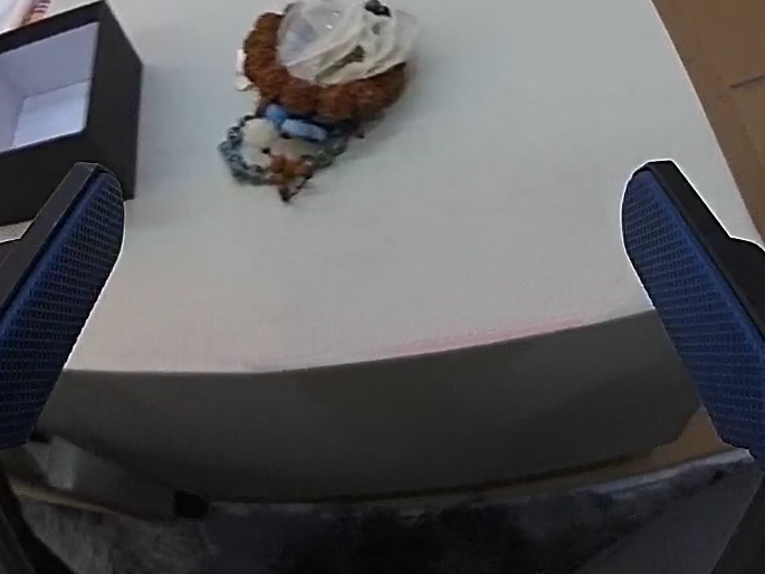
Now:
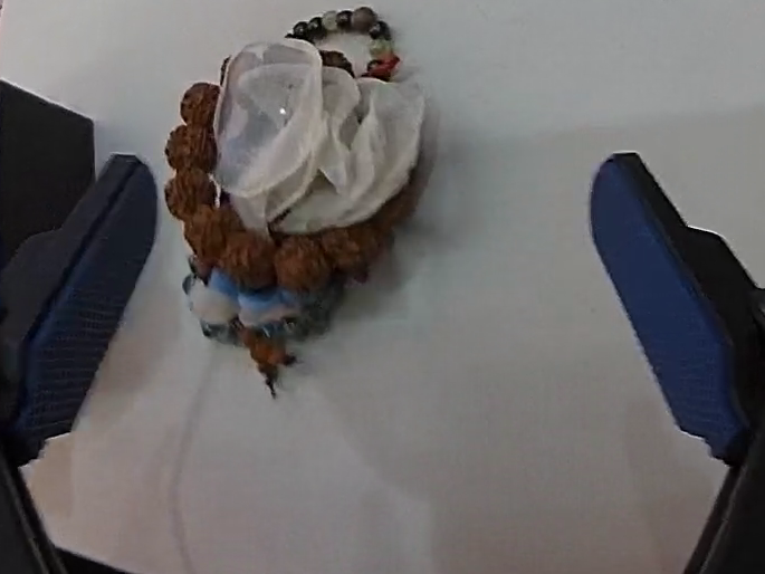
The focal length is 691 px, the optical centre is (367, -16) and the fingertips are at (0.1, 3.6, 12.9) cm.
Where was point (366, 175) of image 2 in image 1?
[388, 47]
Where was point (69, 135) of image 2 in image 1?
[130, 66]
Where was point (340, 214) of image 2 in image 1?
[366, 70]
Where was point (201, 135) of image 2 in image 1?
[271, 33]
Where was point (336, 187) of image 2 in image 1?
[366, 55]
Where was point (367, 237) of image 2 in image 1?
[380, 90]
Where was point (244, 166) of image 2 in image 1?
[297, 53]
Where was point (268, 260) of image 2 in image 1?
[313, 96]
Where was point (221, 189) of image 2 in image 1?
[281, 63]
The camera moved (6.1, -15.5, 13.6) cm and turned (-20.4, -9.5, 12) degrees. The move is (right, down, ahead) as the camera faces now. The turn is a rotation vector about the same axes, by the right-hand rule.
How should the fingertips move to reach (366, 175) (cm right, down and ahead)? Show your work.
In image 1: (388, 47)
Lens distortion: small
With the camera's turn undone = (388, 47) rotated by (20.4, 9.5, -12) degrees = (494, -222)
Disparity in y = -222 - 175 = -397 px
Pixels from centre = -222 - (-16) = -206 px
Depth = (focal length * move down - pixels from centre * move ahead) / disparity = (691 * (-15.5) - (-206) * 13.6) / (-397) = (-10710.5 - (-2801.6)) / (-397) = -7908.9 / (-397) = 19.9 cm
Right of the camera = (x - centre x) * depth / focal length = (366 - 367) * 19.9 / 691 = 0.0 cm
Down from the camera = (y - centre y) * depth / focal length = (175 - (-16)) * 19.9 / 691 = 5.5 cm
From the fingertips = (right, down, depth) - fingertips = (0.0, 5.5, 19.9) - (0.1, 3.6, 12.9) = (-0.1, 1.9, 7.0) cm
If I closed now, would that point be between the fingertips? no
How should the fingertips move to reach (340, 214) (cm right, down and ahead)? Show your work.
In image 1: (366, 70)
Lens distortion: small
With the camera's turn undone = (366, 70) rotated by (20.4, 9.5, -12) degrees = (475, -193)
Disparity in y = -193 - 214 = -407 px
Pixels from centre = -193 - (-16) = -177 px
Depth = (focal length * move down - pixels from centre * move ahead) / disparity = (691 * (-15.5) - (-177) * 13.6) / (-407) = (-10710.5 - (-2407.2)) / (-407) = -8303.3 / (-407) = 20.4 cm
Right of the camera ≈ -0.8 cm
Down from the camera ≈ 7.1 cm
From the fingertips = (right, down, depth) - fingertips = (-0.8, 7.1, 20.4) - (0.1, 3.6, 12.9) = (-0.9, 3.5, 7.5) cm
If I closed now, would that point be between the fingertips? no
